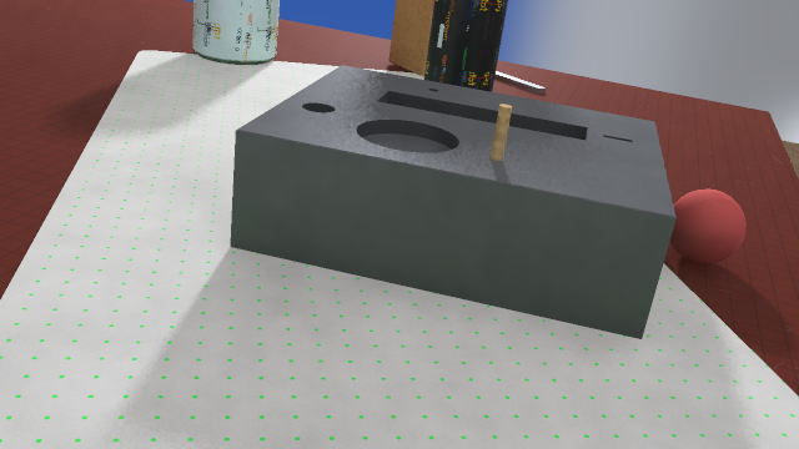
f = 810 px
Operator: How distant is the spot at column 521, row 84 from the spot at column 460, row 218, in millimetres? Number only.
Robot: 450
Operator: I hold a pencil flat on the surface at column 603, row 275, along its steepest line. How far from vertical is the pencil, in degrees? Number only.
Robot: 0
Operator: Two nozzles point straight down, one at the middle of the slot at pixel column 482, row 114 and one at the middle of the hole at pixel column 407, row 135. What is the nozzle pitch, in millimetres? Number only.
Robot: 68
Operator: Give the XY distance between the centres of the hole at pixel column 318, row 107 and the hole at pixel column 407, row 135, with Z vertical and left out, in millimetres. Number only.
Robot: 53
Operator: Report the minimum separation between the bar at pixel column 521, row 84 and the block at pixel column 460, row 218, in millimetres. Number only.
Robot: 279
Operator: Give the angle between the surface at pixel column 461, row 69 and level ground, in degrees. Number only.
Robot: 90
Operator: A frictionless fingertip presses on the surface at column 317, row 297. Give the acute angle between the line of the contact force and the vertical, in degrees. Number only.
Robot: 0
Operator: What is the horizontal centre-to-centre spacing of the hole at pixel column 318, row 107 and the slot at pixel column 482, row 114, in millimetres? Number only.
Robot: 89
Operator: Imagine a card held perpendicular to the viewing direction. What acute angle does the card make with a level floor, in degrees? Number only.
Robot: 67
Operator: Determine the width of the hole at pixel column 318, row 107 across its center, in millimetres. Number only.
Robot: 17
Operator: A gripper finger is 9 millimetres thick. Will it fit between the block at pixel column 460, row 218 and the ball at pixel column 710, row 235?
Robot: Yes.
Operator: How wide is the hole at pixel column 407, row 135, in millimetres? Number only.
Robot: 49
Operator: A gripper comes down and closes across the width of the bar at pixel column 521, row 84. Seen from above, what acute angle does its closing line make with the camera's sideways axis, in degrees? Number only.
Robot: 45
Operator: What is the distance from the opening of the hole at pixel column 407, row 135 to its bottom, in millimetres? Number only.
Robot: 7
